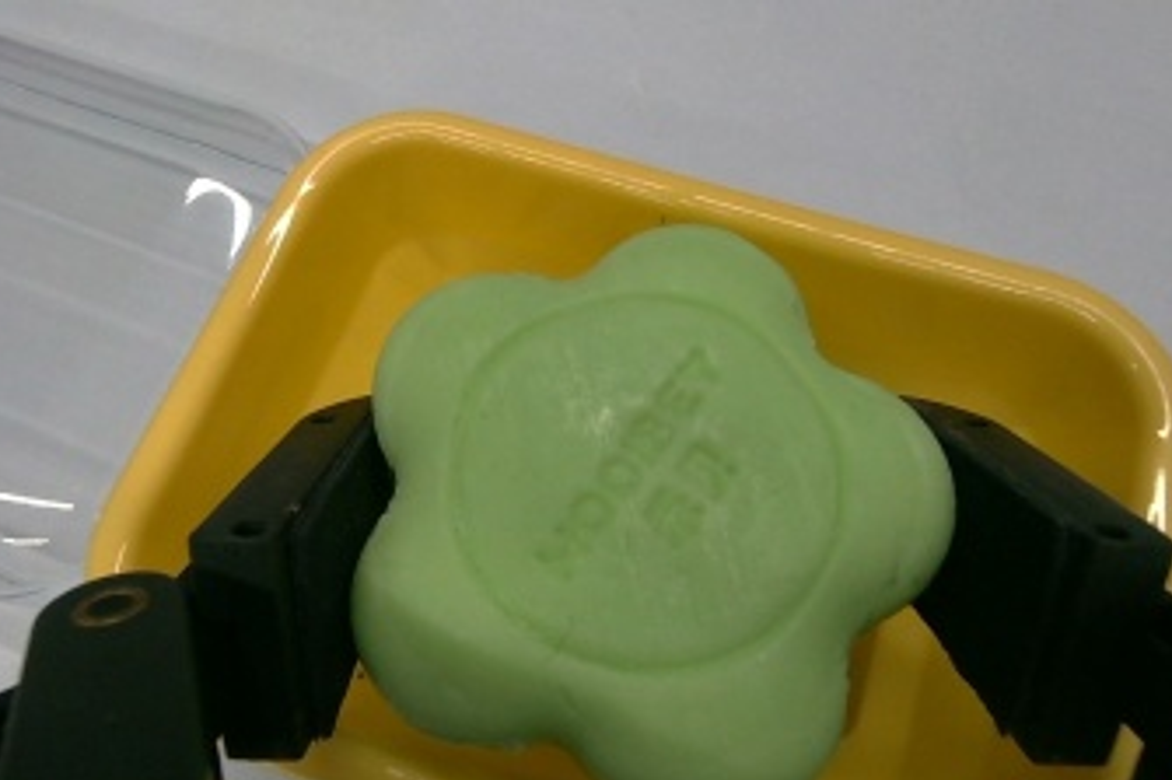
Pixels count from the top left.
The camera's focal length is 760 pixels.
Suppose the fingers open to 7cm. Is the green soap narrow enough to slip between them? (yes/no) -> Yes
Would getting the green soap to the yellow dish near (432, 201) involve moving it closer to the camera or farther from the camera? -> Farther
Getting the green soap to the yellow dish near (432, 201) means moving it which way on screen, right or left? -> Left
The yellow dish near (432, 201) won't move. To reach it, does the green soap go up or down in the image? -> Up
